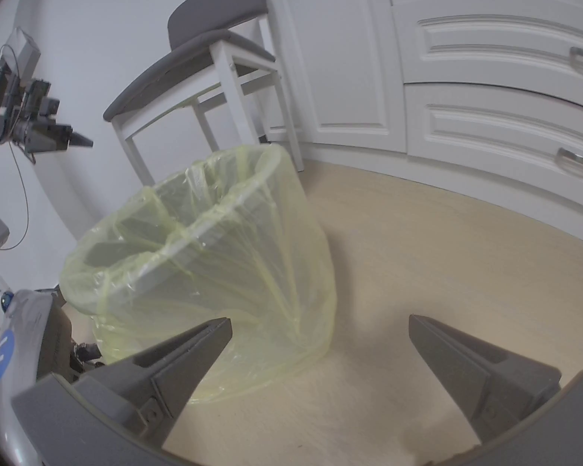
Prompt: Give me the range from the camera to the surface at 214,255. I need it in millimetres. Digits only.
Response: 97

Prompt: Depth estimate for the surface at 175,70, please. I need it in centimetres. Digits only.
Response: 25.7

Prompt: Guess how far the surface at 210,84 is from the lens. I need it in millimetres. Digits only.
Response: 282

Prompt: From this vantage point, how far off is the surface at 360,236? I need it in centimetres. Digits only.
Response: 38.7

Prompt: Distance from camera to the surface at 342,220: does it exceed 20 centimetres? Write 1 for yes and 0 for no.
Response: 1

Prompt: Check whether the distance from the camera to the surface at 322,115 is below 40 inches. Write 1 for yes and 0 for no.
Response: 1

